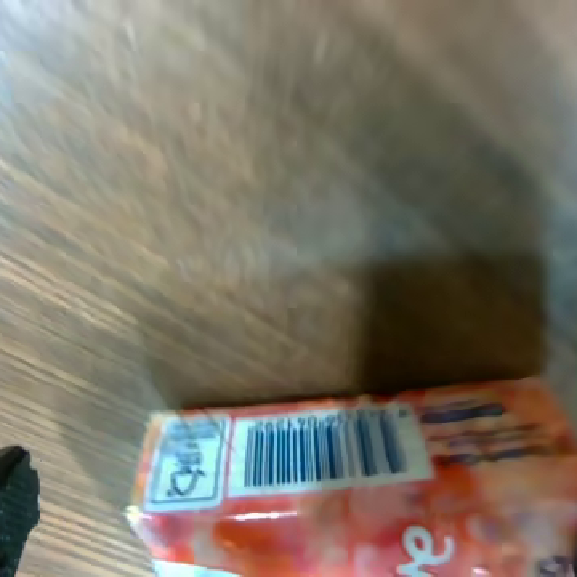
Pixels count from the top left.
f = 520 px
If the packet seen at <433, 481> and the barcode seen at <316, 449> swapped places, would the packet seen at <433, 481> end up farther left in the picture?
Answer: Yes.
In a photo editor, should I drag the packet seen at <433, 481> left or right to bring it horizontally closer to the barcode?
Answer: Left.
